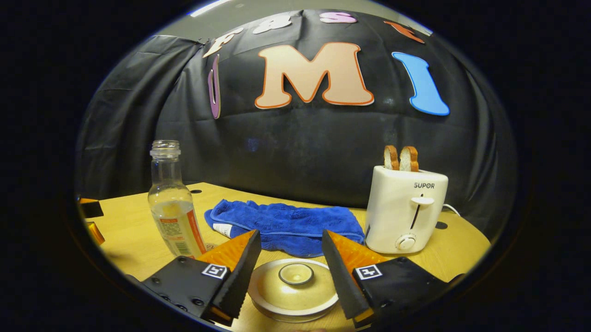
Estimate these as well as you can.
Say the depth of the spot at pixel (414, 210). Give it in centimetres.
Around 15.0 centimetres.
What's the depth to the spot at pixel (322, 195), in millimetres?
Maybe 454 millimetres.
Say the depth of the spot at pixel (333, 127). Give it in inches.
I'd say 15.3 inches.
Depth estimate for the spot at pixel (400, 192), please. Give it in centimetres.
Around 16.5 centimetres.
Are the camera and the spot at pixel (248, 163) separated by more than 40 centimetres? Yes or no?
yes
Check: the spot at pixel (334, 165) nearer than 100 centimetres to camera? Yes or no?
yes
